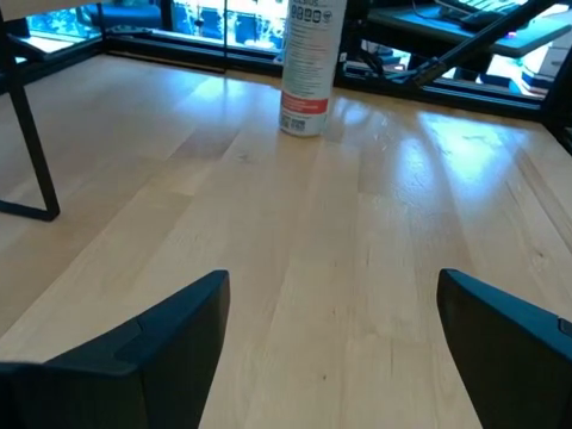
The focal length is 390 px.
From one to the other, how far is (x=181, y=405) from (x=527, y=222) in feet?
1.25

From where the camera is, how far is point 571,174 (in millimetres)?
459

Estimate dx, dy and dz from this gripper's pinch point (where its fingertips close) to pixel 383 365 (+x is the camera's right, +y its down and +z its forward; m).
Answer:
(0.044, 0.067, 0.113)

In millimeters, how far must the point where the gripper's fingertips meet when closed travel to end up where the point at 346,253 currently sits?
193

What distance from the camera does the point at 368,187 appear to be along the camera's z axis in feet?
1.25

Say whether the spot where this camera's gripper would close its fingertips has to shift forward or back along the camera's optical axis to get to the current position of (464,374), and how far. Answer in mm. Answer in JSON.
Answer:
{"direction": "back", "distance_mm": 19}

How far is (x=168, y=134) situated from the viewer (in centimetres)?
42.9

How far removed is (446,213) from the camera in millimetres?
358

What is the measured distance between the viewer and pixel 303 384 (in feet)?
0.68

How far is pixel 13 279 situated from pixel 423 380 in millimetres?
258

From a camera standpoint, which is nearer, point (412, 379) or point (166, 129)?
point (412, 379)

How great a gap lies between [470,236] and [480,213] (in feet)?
0.15

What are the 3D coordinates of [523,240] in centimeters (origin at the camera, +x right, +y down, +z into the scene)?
(21.2, 2.3, 33.8)

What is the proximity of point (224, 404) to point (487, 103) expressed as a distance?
59.6 centimetres

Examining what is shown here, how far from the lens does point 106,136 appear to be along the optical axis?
40.9cm

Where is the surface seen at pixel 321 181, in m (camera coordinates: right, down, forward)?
(0.035, -0.032, 0.380)

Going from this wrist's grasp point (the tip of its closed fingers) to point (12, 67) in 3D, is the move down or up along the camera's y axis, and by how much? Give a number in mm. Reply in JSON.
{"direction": "up", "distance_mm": 108}

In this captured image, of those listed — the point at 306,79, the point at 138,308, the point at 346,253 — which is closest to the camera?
the point at 138,308

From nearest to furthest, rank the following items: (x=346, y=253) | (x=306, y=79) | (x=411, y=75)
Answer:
(x=346, y=253) → (x=306, y=79) → (x=411, y=75)

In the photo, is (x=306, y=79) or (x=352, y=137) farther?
(x=352, y=137)

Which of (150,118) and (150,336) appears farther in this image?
(150,118)

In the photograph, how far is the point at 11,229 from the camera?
28.2 centimetres

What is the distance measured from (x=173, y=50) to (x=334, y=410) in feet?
2.00

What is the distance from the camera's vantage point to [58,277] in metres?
0.25

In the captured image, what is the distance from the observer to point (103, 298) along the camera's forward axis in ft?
0.79

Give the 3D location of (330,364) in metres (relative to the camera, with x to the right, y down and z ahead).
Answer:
(0.026, 0.086, 0.219)

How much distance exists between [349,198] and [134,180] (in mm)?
197
